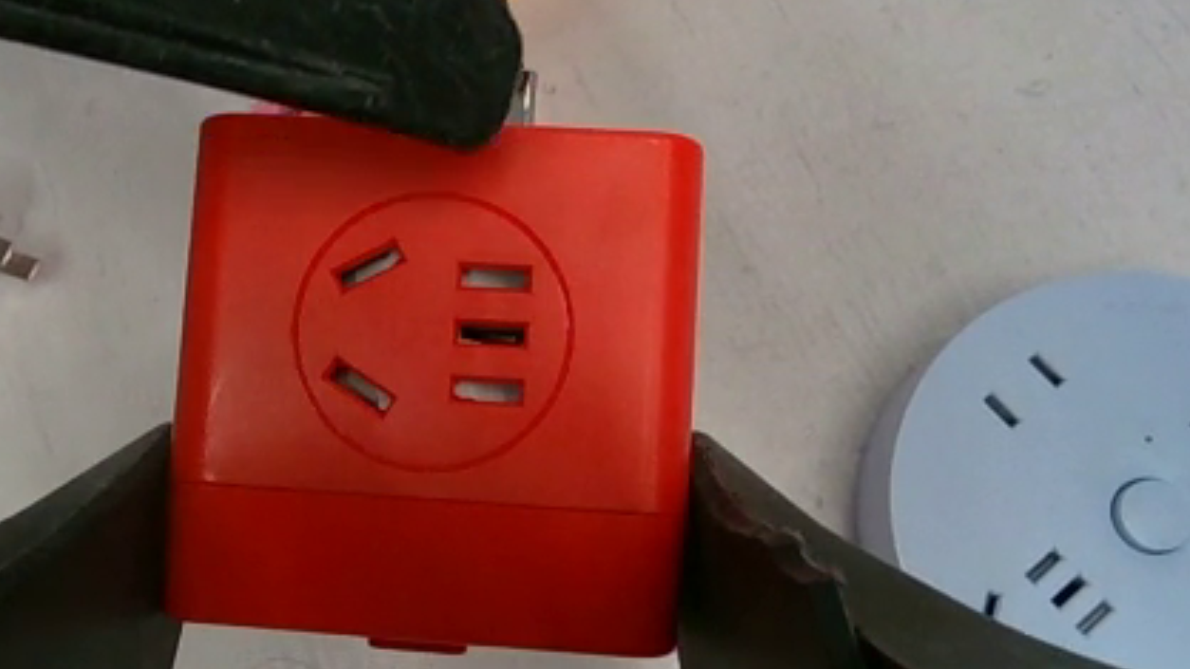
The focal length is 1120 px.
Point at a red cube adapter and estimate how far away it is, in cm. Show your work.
Position in the image: (436, 394)
Endpoints: (180, 373), (690, 396)
Size in pixels = √((690 − 180)² + (396 − 373)²) = 511 px
True size ≈ 5.6 cm
Distance = focal length × true size / size in pixels = 1120 × 5.6 / 511 = 12.3 cm
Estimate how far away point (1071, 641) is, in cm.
21.0
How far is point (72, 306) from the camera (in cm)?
28.5
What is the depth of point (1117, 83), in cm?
26.9
